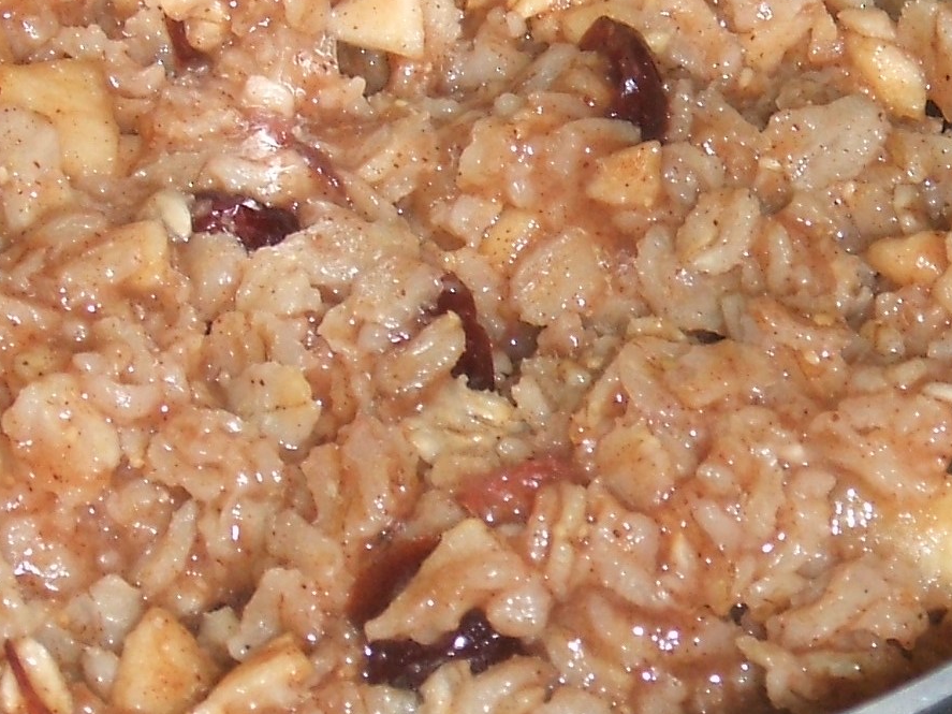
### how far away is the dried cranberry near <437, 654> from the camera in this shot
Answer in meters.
About 0.367m.

